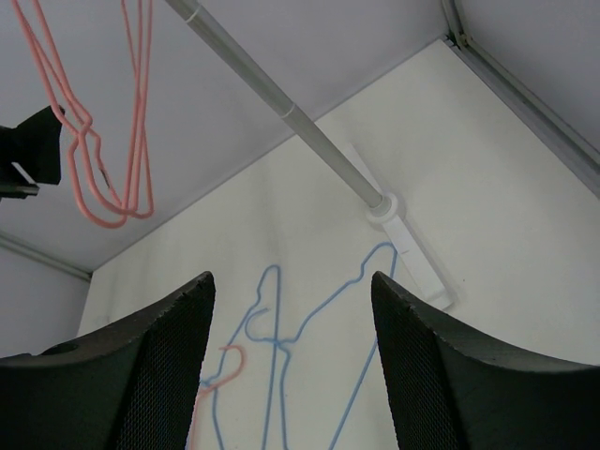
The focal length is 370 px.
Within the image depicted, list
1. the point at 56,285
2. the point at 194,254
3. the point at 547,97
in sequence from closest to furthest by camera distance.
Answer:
the point at 547,97 → the point at 194,254 → the point at 56,285

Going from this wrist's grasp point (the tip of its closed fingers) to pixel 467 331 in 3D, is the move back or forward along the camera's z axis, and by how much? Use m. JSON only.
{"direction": "back", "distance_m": 0.061}

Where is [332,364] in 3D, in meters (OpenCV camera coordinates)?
(0.046, 0.191, 0.513)

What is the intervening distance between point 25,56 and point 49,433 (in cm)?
85.5

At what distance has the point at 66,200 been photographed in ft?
3.045

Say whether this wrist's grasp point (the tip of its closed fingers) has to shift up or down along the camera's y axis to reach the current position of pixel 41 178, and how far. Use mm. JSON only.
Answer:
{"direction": "up", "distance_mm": 68}

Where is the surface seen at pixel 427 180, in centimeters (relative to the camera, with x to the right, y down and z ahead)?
(20.1, -7.5, 57.8)

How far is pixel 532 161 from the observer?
49.4 cm

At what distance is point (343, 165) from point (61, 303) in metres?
0.969

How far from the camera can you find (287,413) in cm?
51.4

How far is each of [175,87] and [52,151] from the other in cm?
47.2

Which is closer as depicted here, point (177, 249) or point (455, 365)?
point (455, 365)

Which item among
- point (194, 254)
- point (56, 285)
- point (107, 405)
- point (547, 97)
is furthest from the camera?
point (56, 285)

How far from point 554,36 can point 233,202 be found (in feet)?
2.123

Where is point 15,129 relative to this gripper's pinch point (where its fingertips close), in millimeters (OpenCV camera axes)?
(-272, -115, 203)

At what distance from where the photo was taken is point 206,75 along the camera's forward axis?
74.9cm

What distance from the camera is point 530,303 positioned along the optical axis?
0.412 meters

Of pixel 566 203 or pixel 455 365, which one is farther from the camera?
pixel 566 203

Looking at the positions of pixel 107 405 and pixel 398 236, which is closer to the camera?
pixel 107 405

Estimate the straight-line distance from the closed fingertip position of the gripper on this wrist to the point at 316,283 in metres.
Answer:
0.457

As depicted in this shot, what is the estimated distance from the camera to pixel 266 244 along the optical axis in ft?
2.357

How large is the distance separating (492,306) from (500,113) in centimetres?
30.9

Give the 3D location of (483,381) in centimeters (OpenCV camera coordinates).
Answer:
(3.0, 2.5, 6.0)

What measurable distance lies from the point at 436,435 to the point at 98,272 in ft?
3.884

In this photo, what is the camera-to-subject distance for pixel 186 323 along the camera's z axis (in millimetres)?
109

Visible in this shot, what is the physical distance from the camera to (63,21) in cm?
64.3

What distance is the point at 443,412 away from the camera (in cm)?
7.6
